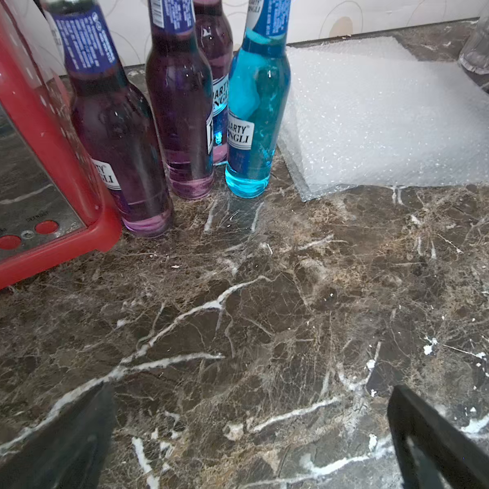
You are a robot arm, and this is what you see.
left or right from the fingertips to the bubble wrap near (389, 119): right
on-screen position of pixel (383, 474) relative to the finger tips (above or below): below
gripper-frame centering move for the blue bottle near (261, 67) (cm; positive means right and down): [0.8, -10.7]
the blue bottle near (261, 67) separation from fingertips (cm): 21.3
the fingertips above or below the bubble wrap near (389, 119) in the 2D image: below
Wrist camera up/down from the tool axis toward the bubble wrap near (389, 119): up
